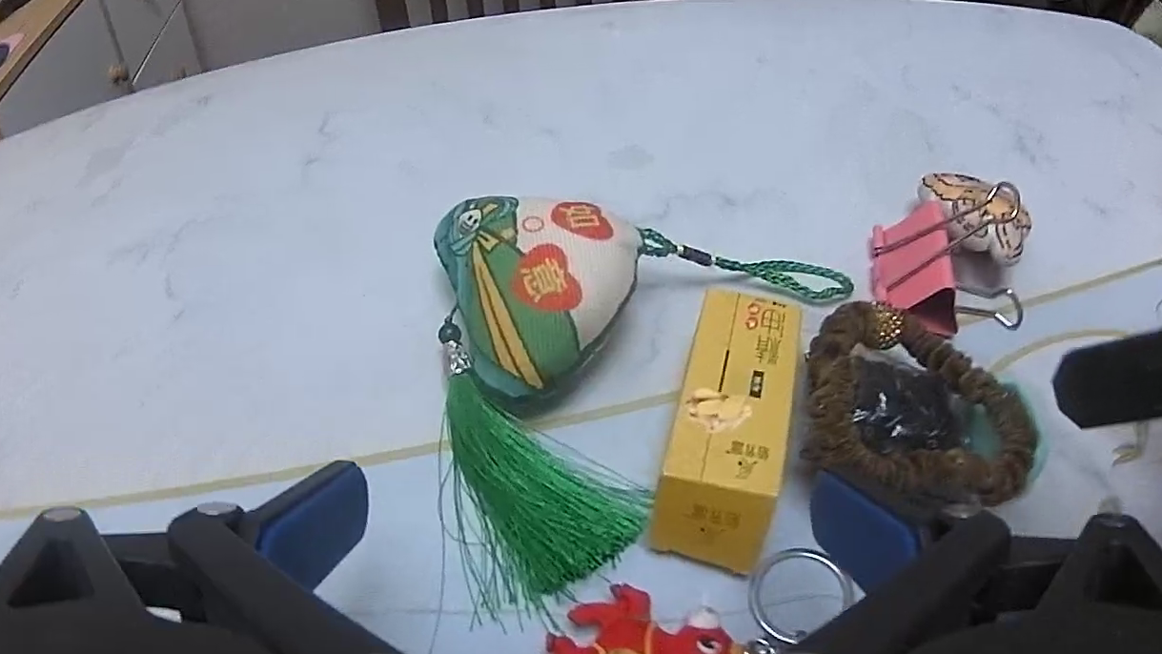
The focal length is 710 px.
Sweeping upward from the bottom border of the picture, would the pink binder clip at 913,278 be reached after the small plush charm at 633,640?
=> yes
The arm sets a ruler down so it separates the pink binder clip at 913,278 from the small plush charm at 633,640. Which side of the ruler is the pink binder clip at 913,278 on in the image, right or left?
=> right
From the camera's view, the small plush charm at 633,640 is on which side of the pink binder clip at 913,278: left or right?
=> left
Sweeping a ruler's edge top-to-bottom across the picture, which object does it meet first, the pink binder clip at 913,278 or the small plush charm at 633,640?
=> the pink binder clip
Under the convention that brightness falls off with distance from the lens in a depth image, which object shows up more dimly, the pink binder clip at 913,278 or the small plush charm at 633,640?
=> the pink binder clip
